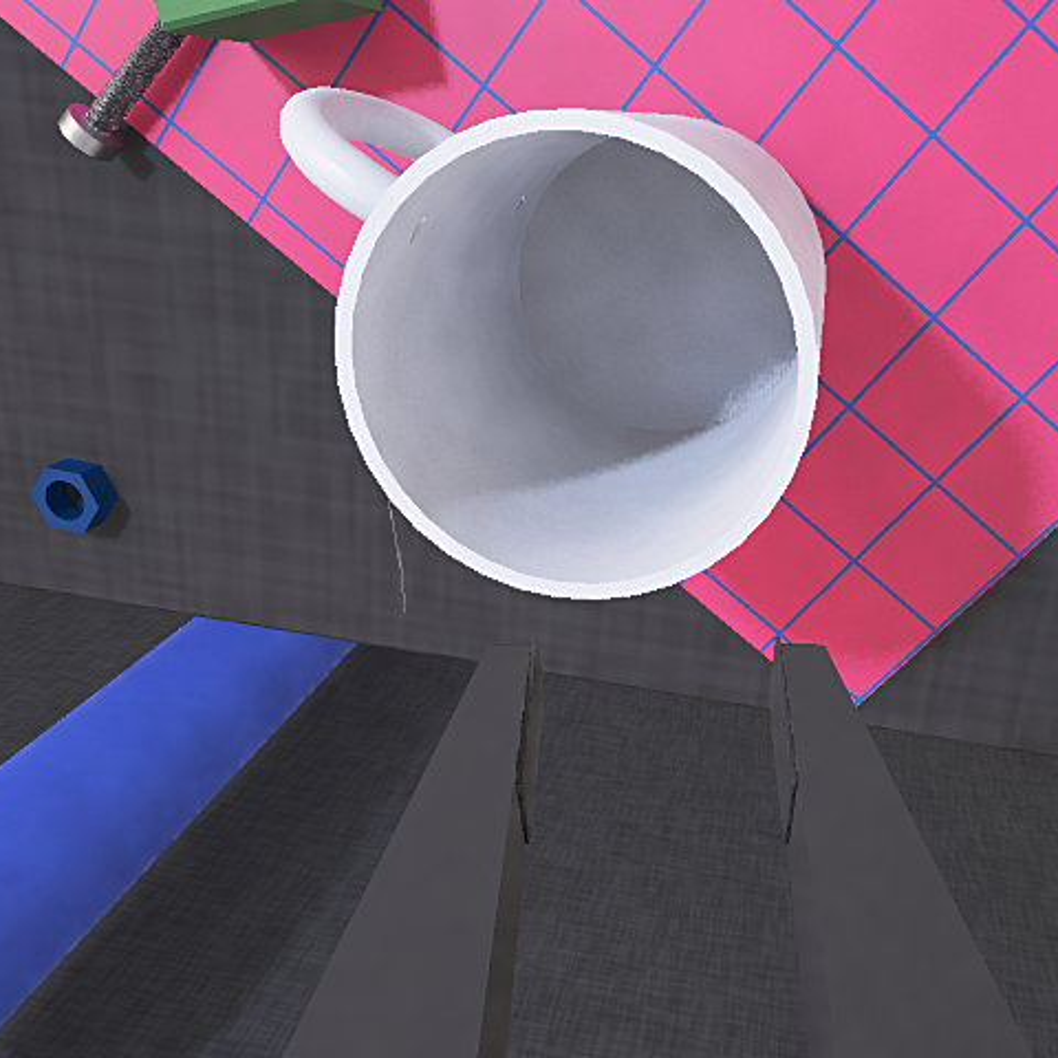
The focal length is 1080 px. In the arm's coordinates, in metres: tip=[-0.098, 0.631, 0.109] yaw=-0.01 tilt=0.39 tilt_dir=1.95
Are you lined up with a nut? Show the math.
Nut: pixel (65, 505)
Where the gripper would land: (754, 376)
Offset right in the image ≈ -0.211 m
Offset up in the image ≈ -0.047 m
Image right, in the arm's axes = (cos(yaw), sin(yaw)) = (cos(-0.01), sin(-0.01)) = (1.000, -0.010)
Image up, in the arm's axes = (-sin(yaw), cos(yaw)) = (0.010, 1.000)
Move = offset right × image right + offset up × image up = -0.211 × (1.000, -0.010) + (-0.047) × (0.010, 1.000) = (-0.211, -0.045) m
New position = tip + move = (-0.098, 0.631) + (-0.211, -0.045) = (-0.309, 0.586) m
Length of the move = √((-0.211)² + (-0.045)²) = 0.216 m
Lined up (within 0.02 m)? 0.216 ≥ 0.02, so no
